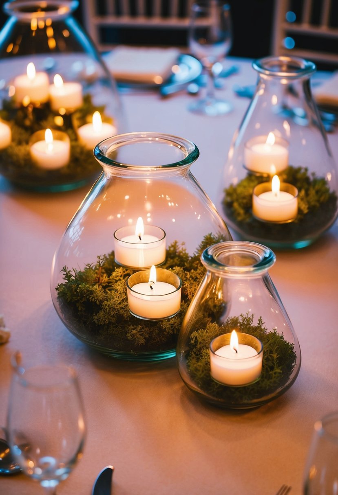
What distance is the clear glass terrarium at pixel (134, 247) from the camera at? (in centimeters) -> Approx. 70.1 centimetres.
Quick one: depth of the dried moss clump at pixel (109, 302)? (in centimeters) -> Approx. 68.2 centimetres.
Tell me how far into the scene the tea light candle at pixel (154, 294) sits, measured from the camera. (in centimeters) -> Approx. 67.2 centimetres.
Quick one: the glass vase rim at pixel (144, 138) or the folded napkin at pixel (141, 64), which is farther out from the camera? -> The folded napkin.
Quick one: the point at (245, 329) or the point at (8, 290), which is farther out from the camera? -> The point at (8, 290).
